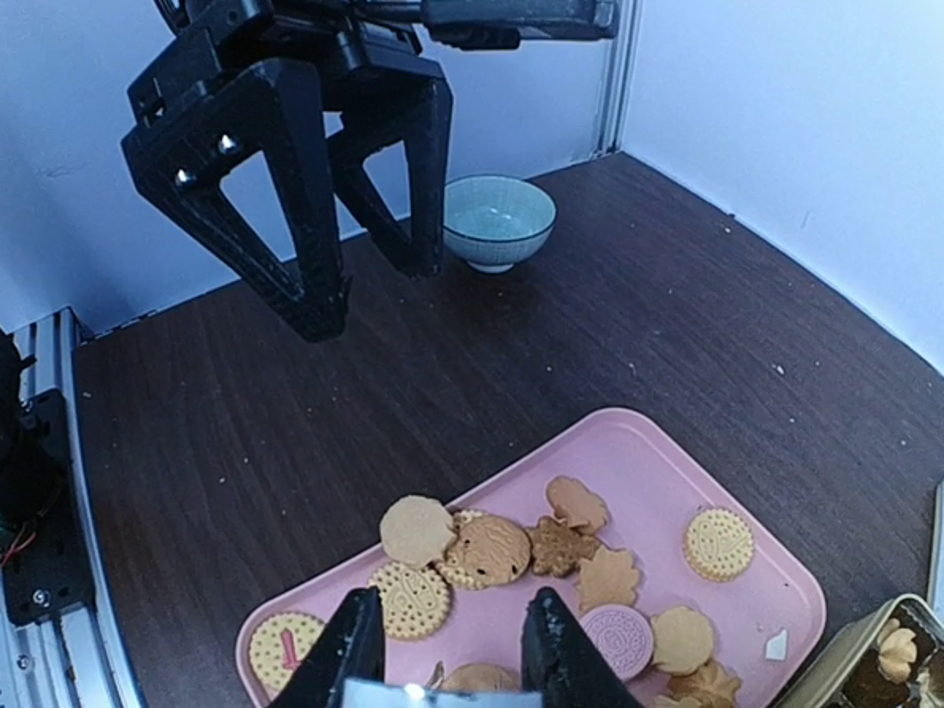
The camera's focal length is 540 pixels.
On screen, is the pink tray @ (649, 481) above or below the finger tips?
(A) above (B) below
(A) above
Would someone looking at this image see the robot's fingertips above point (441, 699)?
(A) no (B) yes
(B) yes
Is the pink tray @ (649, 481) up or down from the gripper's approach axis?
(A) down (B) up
(A) down
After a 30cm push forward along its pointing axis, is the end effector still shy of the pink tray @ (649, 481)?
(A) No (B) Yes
(A) No
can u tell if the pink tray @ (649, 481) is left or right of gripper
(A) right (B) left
(A) right
